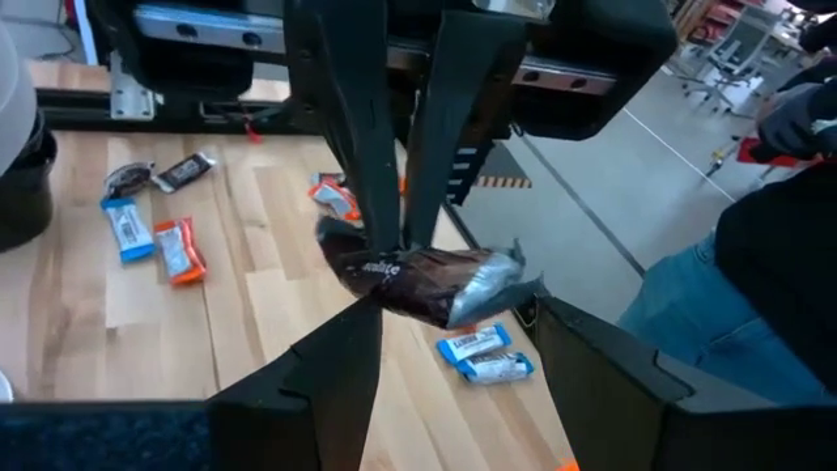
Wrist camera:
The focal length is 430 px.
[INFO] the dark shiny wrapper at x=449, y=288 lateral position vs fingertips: 4 millimetres left
